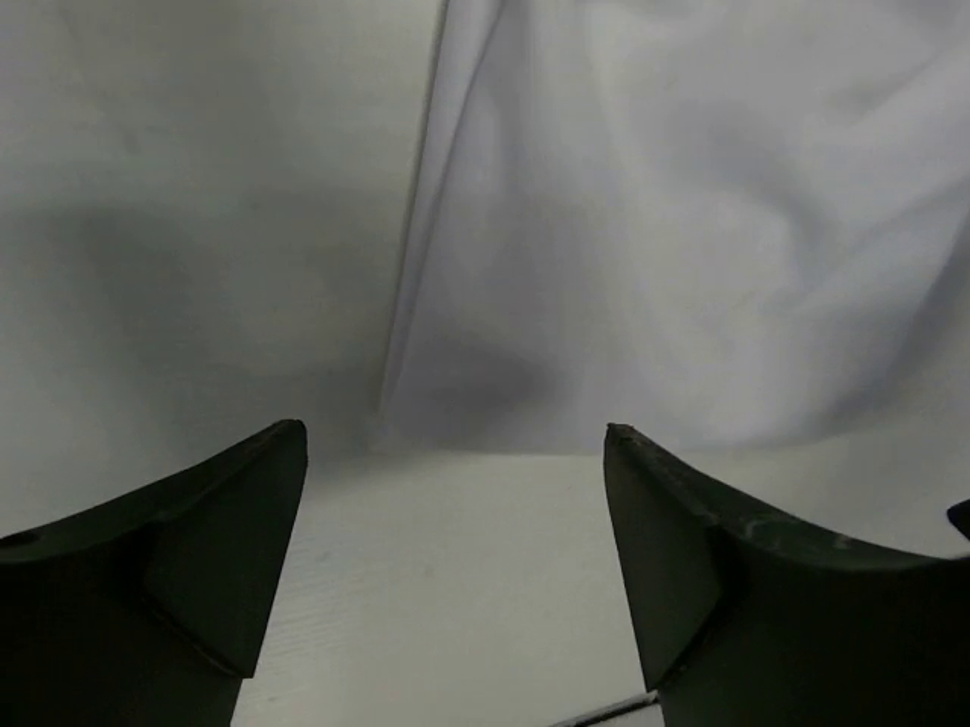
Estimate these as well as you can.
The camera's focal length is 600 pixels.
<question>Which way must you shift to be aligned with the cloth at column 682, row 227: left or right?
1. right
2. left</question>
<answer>1</answer>
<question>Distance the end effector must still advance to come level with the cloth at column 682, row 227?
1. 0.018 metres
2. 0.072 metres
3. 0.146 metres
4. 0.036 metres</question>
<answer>2</answer>
